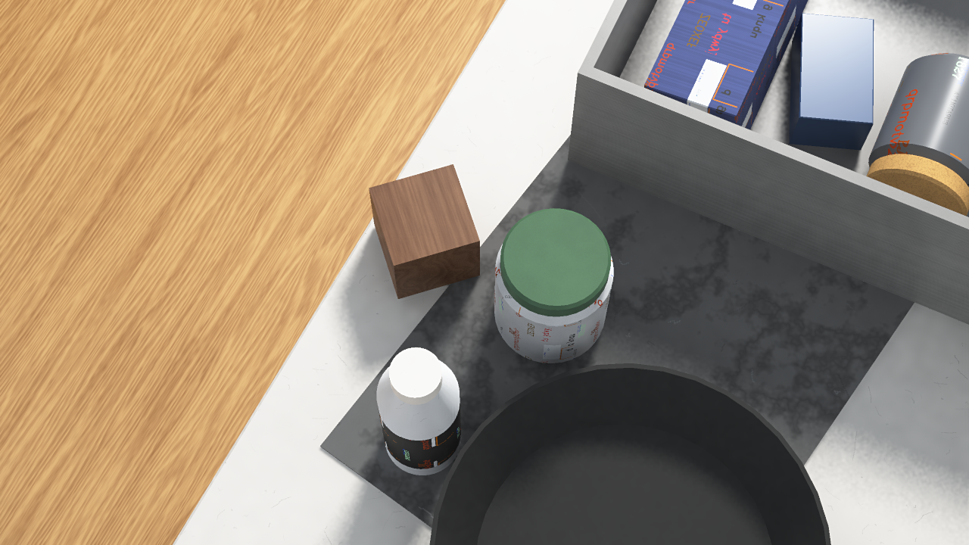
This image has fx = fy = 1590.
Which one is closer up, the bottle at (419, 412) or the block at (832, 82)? the bottle
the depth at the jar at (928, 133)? 1.02 m
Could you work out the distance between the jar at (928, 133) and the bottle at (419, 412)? 0.38 m
